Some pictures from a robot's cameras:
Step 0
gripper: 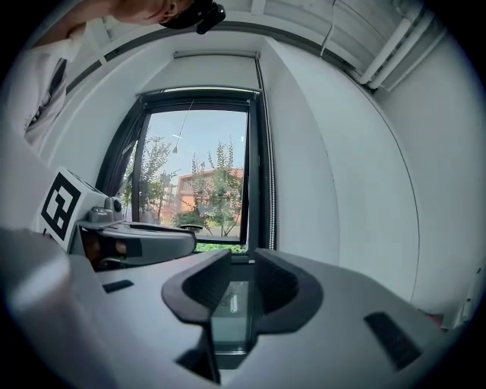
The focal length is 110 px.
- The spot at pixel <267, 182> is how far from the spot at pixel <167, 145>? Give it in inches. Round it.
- 24 inches
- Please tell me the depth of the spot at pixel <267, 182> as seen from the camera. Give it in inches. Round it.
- 15 inches
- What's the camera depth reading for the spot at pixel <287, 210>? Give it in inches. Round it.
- 11 inches
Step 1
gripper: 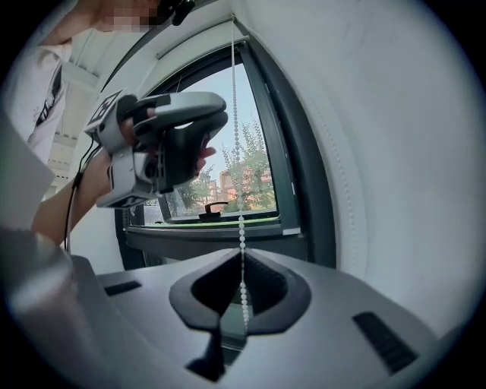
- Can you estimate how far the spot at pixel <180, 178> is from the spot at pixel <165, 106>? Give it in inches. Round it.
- 4 inches
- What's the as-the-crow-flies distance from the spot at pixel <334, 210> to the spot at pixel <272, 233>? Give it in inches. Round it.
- 4 inches
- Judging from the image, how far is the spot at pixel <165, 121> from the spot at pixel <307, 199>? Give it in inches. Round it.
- 9 inches
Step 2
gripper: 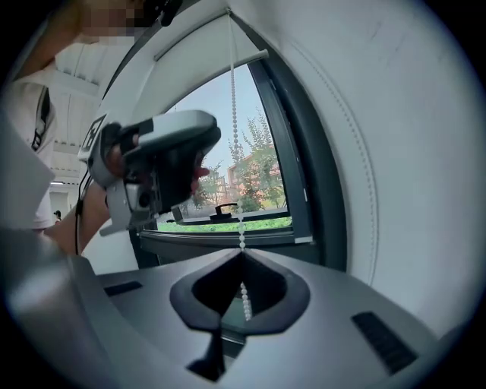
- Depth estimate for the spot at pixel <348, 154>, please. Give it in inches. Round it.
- 4 inches
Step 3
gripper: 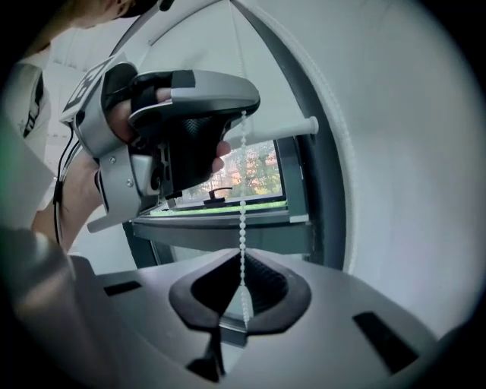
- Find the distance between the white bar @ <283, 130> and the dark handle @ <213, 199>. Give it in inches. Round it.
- 17 inches
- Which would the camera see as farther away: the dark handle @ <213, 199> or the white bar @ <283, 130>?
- The dark handle
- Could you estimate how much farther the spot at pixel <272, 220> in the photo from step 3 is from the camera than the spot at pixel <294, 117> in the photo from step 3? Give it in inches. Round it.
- 2 inches
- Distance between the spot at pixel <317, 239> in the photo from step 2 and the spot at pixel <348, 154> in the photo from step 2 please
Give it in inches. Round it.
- 6 inches
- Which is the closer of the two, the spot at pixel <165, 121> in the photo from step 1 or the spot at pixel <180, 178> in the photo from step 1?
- The spot at pixel <165, 121> in the photo from step 1
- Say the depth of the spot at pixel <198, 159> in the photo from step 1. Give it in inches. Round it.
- 6 inches
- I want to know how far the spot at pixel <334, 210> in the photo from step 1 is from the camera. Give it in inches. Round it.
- 6 inches
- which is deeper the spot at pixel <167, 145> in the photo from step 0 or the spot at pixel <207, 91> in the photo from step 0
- The spot at pixel <167, 145> in the photo from step 0
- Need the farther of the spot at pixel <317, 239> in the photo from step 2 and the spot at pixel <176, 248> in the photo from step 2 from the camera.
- The spot at pixel <176, 248> in the photo from step 2
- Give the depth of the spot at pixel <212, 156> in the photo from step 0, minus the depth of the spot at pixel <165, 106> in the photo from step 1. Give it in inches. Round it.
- 20 inches
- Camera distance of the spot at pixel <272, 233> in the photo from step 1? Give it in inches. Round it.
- 8 inches
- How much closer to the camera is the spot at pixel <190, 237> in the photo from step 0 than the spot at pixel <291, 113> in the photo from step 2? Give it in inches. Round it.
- 3 inches
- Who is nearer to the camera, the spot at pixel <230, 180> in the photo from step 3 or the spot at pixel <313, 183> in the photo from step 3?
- The spot at pixel <313, 183> in the photo from step 3
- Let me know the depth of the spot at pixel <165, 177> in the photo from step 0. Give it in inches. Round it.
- 22 inches
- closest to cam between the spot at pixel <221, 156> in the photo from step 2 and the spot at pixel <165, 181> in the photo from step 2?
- The spot at pixel <165, 181> in the photo from step 2
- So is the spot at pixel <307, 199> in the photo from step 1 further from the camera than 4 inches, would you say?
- Yep
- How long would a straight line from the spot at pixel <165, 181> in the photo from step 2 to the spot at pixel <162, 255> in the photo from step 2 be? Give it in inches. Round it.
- 16 inches
